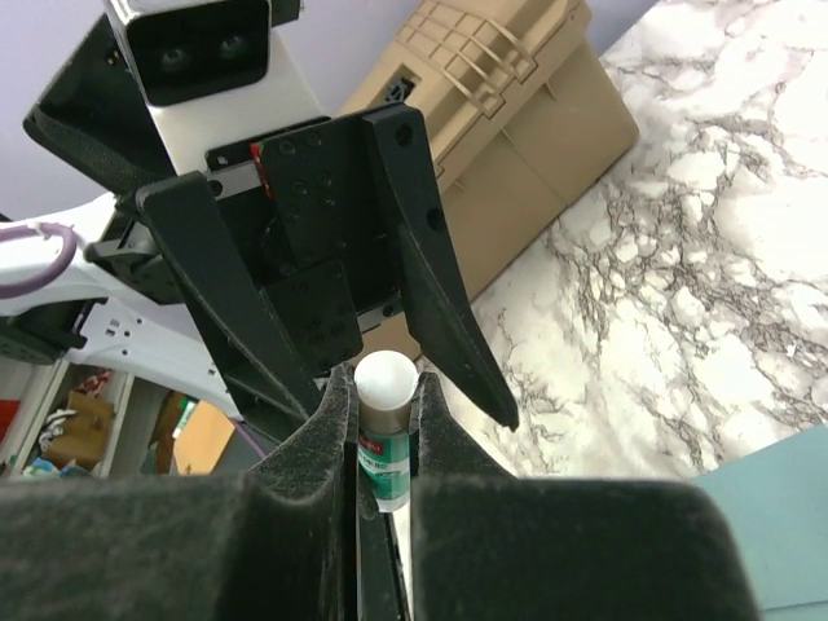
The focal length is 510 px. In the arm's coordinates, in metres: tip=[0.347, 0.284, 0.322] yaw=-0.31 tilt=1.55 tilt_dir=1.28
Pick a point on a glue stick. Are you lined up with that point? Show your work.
Glue stick: pixel (386, 375)
Where the gripper would land if lowered vertically: (725, 560)
Error right in the picture ≈ 0.009 m (as if seen from straight overhead; perspective puts the point's pixel left of the landing spot)
Error up in the picture ≈ -0.008 m (as if seen from straight overhead; perspective puts the point's pixel above the landing spot)
Picture right, in the arm's axes = (cos(yaw), sin(yaw)) = (cos(-0.31), sin(-0.31)) = (0.952, -0.305)
Picture up, in the arm's axes = (-sin(yaw), cos(yaw)) = (0.305, 0.952)
Move = error right * picture right + error up * picture up = 0.009 * (0.952, -0.305) + (-0.008) * (0.305, 0.952) = (0.006, -0.010) m
Target = tip + move = (0.347, 0.284) + (0.006, -0.010) = (0.353, 0.274) m
Length of the move = sqrt(0.006^2 + (-0.010)^2) = 0.012 m
Lined up (within 0.02 m)? 0.012 < 0.02, so yes
